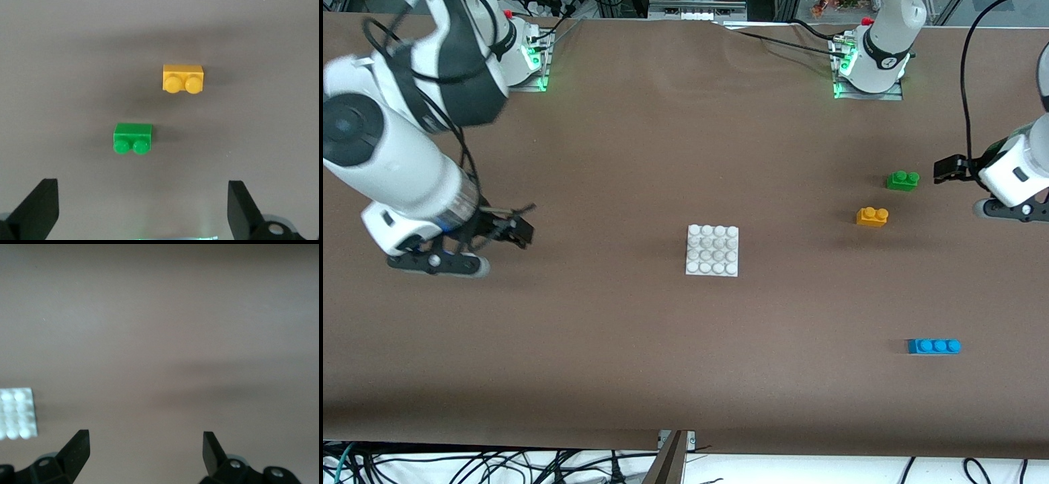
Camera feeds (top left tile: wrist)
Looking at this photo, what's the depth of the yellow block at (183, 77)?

0.445 meters

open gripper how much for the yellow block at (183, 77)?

0.060 meters

